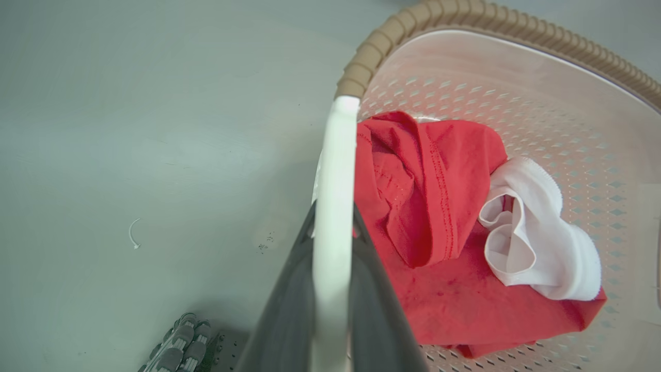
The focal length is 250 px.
[request] Could you estimate how far the point at column 444, row 202 is from the camera in centimetres?
[reply] 17.0 centimeters
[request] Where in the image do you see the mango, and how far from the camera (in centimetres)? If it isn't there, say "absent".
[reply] absent
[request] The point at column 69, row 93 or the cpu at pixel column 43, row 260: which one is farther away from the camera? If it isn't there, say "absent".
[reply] absent
[request] Find a white garment. Give the pixel, then the depth in centimetres. If it isn't there, say "absent".
[reply] column 536, row 247, 18.0 centimeters
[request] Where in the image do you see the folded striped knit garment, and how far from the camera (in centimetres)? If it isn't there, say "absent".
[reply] absent
[request] Looking at this photo, what's the depth of the laundry basket at pixel column 517, row 78 in centimetres? If it isn't there, say "absent".
[reply] 16.0 centimeters
